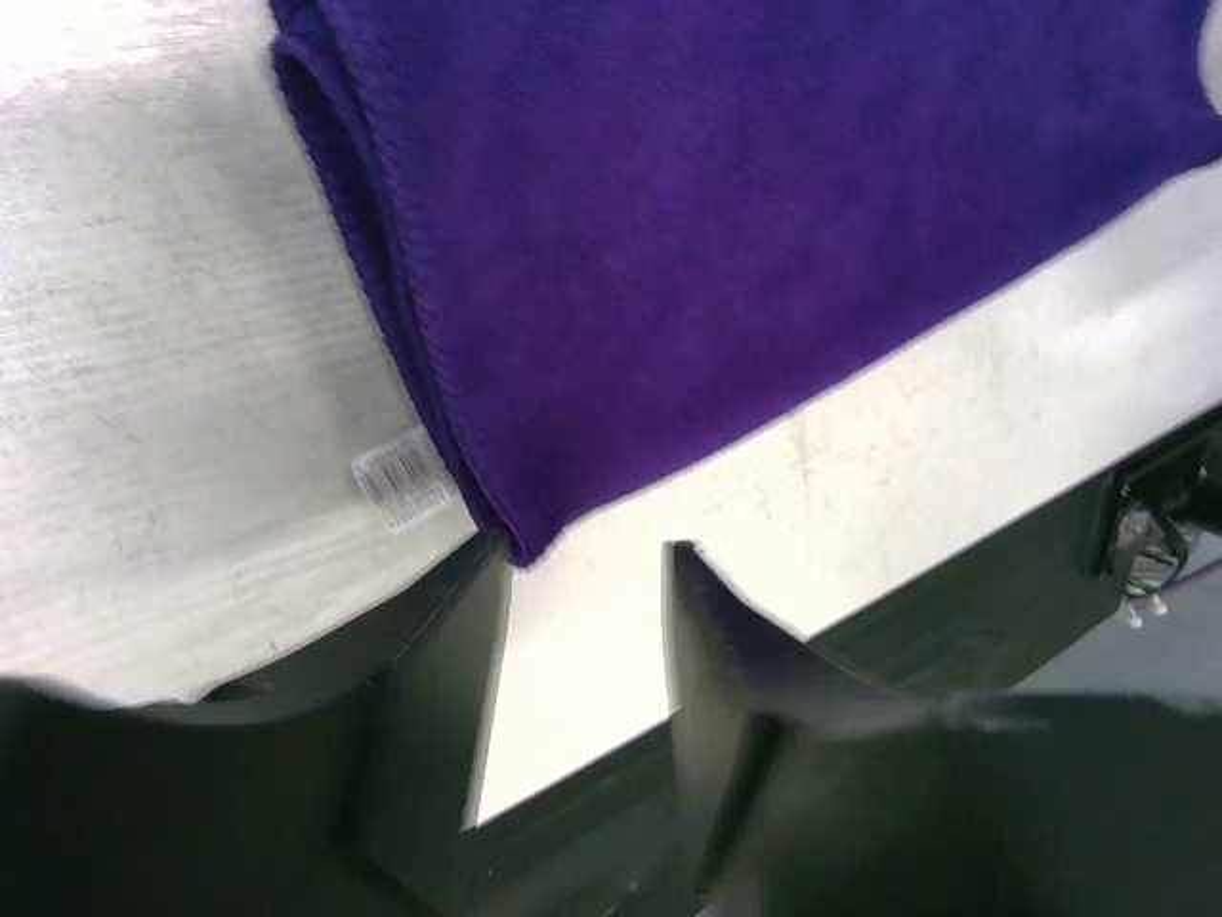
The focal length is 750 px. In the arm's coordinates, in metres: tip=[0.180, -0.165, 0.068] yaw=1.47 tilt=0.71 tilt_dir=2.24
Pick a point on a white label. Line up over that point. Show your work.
White label: at (401, 476)
Where the gripper would land: (489, 471)
Offset right in the image ~ -0.019 m
Offset up in the image ~ -0.002 m
Image right, in the arm's axes = (cos(yaw), sin(yaw)) = (cos(1.47), sin(1.47)) = (0.101, 0.995)
Image up, in the arm's axes = (-sin(yaw), cos(yaw)) = (-0.995, 0.101)
Move = offset right * image right + offset up * image up = -0.019 * (0.101, 0.995) + (-0.002) * (-0.995, 0.101) = (0.000, -0.019) m
New position = tip + move = (0.180, -0.165) + (0.000, -0.019) = (0.180, -0.184) m
Distance to move = sqrt(0.000**2 + (-0.019)**2) = 0.019 m
Lined up before moving (within 0.02 m)? 0.019 < 0.02, so yes
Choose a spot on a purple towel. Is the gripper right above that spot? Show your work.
Purple towel: at (638, 220)
Where the gripper would land: (489, 471)
Offset right in the image ~ 0.044 m
Offset up in the image ~ 0.057 m
Image right, in the arm's axes = (cos(yaw), sin(yaw)) = (cos(1.47), sin(1.47)) = (0.101, 0.995)
Image up, in the arm's axes = (-sin(yaw), cos(yaw)) = (-0.995, 0.101)
Move = offset right * image right + offset up * image up = 0.044 * (0.101, 0.995) + 0.057 * (-0.995, 0.101) = (-0.052, 0.050) m
New position = tip + move = (0.180, -0.165) + (-0.052, 0.050) = (0.128, -0.115) m
Distance to move = sqrt((-0.052)**2 + 0.050**2) = 0.072 m
Lined up (within 0.02 m)? 0.072 >= 0.02, so no
